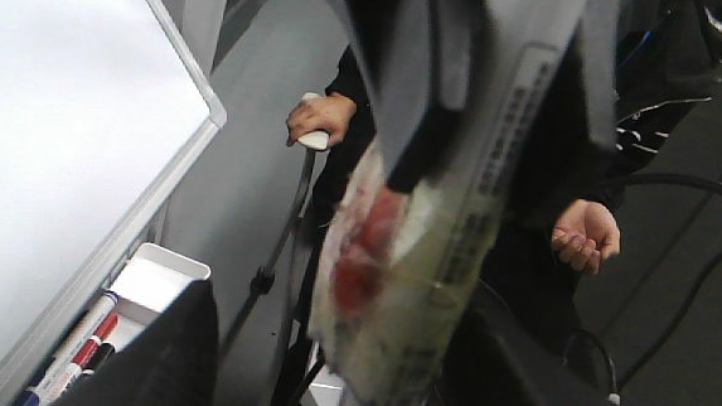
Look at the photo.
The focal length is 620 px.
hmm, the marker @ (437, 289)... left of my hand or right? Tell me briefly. Right!
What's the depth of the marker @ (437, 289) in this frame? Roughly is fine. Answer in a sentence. I'd estimate 0.09 m.
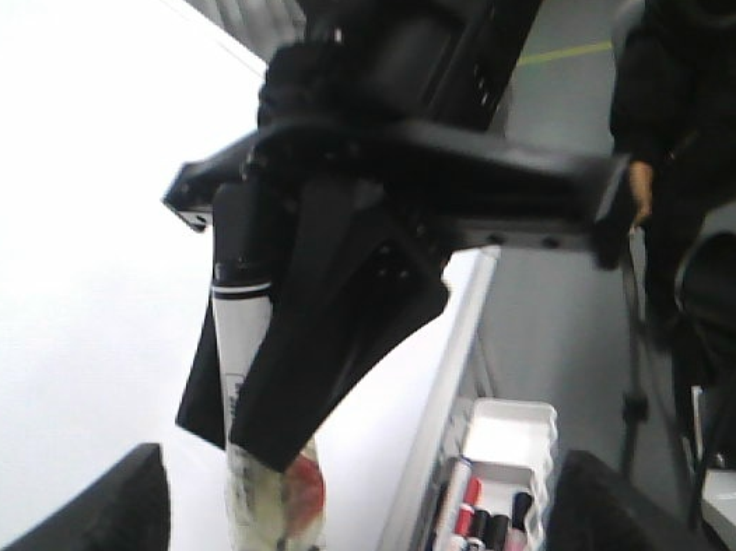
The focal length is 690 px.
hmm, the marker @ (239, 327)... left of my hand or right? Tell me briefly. Left!
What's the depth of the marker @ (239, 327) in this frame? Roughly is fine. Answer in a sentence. I'd estimate 0.19 m.
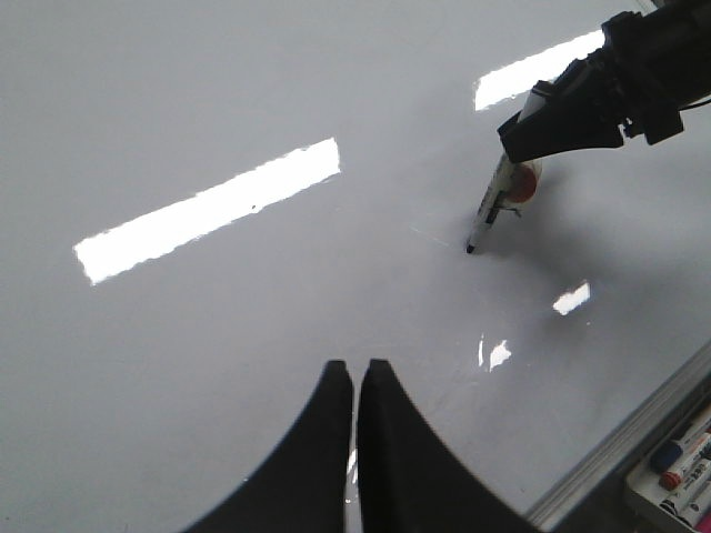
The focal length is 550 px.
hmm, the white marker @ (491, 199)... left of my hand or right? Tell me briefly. Right!
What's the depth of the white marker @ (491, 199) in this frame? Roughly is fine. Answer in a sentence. I'd estimate 0.40 m.
